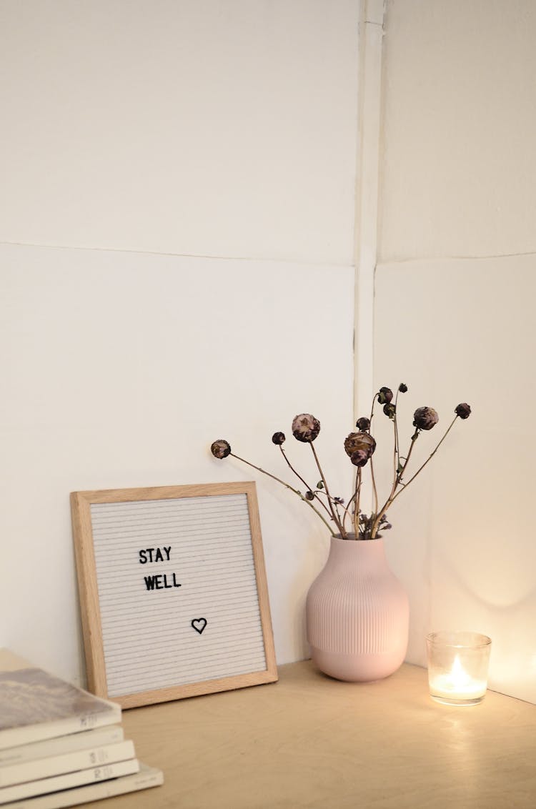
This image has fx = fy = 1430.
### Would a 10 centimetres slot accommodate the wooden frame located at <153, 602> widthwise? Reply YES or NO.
NO

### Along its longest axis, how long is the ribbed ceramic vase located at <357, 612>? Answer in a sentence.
Measured end to end, the ribbed ceramic vase located at <357, 612> is approximately 18 centimetres.

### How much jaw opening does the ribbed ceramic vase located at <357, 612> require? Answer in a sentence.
The real width of the ribbed ceramic vase located at <357, 612> is roughly 12 centimetres.

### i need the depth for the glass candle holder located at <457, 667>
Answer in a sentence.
The z-distance from the camera to the glass candle holder located at <457, 667> is 171 centimetres.

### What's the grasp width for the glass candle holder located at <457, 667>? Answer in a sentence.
The breadth of the glass candle holder located at <457, 667> is about 7 centimetres.

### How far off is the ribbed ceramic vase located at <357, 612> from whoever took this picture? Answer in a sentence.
Along the camera's viewing axis, the ribbed ceramic vase located at <357, 612> is 175 centimetres out.

